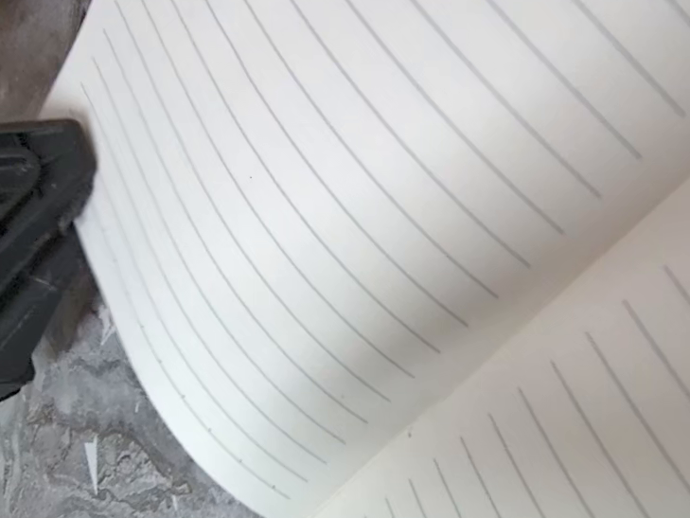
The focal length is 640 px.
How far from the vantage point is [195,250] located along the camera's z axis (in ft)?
0.491

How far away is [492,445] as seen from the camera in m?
0.123

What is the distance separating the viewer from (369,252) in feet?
0.404

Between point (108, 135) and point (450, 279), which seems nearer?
point (450, 279)

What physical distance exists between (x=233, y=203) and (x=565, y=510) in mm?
90

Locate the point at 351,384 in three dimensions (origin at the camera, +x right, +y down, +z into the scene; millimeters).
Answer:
(2, 26, 136)

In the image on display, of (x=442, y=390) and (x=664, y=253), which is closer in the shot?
(x=664, y=253)

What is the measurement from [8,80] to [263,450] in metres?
0.227

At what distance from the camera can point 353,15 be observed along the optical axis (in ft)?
0.392

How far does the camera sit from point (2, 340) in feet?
0.647

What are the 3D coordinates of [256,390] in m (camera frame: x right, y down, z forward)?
(-0.020, 0.029, 0.144)

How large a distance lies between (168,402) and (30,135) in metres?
0.075

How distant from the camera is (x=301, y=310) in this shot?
0.438 feet

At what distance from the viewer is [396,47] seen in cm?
11.4

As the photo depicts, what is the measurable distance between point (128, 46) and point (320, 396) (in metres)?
0.094

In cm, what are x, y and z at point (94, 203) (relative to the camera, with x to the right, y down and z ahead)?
(-6.6, -1.2, 17.9)

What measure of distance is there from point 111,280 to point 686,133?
139 mm

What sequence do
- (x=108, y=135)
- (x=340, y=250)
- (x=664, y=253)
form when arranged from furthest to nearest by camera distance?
(x=108, y=135) → (x=340, y=250) → (x=664, y=253)

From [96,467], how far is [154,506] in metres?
0.040

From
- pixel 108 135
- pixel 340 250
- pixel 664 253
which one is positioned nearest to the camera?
pixel 664 253

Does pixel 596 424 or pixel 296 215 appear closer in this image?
pixel 596 424

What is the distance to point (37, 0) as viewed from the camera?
0.925ft

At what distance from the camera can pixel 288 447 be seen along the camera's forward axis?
0.482 ft
